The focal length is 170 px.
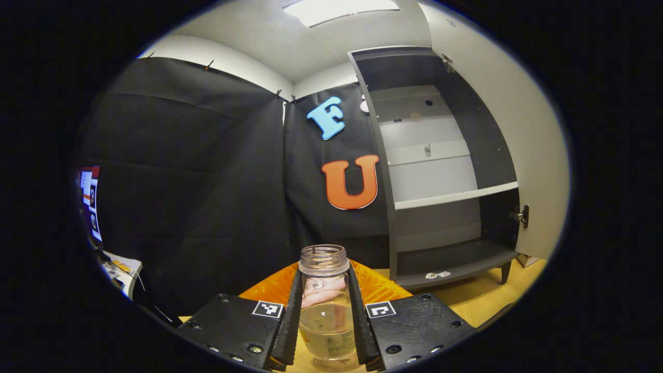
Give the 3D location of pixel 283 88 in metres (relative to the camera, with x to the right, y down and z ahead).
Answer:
(-0.642, -1.571, 1.889)

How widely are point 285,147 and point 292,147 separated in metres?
0.07

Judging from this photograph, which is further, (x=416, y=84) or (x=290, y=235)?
(x=290, y=235)

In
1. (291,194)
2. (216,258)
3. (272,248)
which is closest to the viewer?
(216,258)

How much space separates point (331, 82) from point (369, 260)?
6.996 ft

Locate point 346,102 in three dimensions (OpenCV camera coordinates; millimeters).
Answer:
(130, -710, 1071)

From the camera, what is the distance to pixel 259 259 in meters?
0.81

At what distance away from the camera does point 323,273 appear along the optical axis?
0.11m

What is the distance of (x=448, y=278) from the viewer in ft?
0.79

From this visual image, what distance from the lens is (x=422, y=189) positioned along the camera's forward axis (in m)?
0.57

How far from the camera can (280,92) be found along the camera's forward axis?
1222 mm

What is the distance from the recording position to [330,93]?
3.771 feet

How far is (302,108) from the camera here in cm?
119.3

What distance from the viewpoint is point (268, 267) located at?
830 millimetres

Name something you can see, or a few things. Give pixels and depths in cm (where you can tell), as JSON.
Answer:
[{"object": "bottle", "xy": [324, 301]}, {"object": "cabinet", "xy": [445, 197], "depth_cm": 28.0}, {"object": "round coaster", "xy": [333, 364]}, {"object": "wooden table", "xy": [481, 305]}]

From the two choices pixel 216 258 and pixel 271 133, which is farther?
pixel 271 133

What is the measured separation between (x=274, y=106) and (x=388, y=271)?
1460 millimetres

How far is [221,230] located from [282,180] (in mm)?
515
